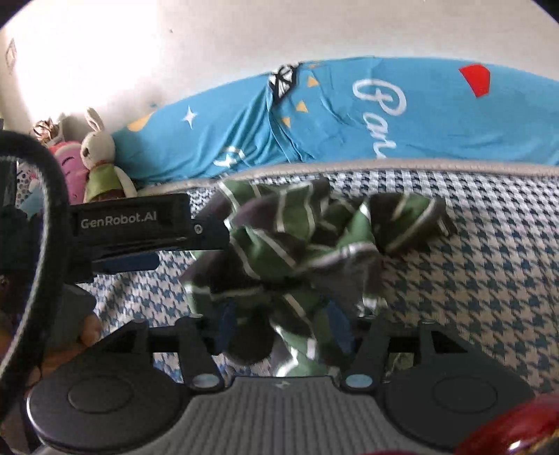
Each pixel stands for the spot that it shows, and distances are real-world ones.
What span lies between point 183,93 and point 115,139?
0.226 m

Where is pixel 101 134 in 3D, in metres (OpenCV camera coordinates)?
(-0.451, -0.269, 0.502)

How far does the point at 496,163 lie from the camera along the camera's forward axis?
0.952ft

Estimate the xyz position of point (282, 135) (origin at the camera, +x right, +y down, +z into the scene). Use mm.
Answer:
(1, -174, 407)

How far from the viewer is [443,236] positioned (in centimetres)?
24.1

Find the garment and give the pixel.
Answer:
[297, 252]

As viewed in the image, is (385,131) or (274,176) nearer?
(385,131)

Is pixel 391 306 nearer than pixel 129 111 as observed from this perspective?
Yes

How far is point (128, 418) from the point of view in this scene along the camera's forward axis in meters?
0.038

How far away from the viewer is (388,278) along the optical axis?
23.0 centimetres

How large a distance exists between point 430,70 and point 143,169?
0.614m

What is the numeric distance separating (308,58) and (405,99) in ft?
0.633

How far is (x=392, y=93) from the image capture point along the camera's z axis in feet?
1.050

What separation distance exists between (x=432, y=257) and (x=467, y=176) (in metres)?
0.172

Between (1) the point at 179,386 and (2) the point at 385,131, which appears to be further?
(2) the point at 385,131

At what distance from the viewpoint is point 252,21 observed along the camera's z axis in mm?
360

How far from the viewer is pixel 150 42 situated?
417 mm

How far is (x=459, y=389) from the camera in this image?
0.146ft
